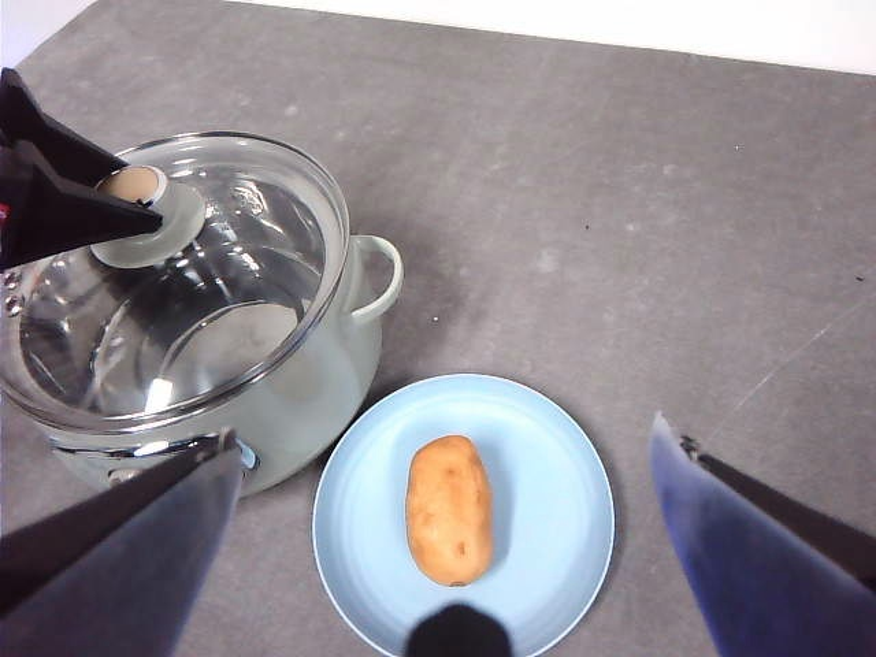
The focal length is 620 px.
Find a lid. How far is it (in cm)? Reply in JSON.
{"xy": [232, 273], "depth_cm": 51.6}
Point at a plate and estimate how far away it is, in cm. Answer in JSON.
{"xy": [548, 507], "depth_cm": 42.5}
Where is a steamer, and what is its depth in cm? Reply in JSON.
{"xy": [327, 370], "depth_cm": 40.3}
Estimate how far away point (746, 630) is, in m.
0.10
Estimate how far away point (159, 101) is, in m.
0.75
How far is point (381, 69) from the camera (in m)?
0.74
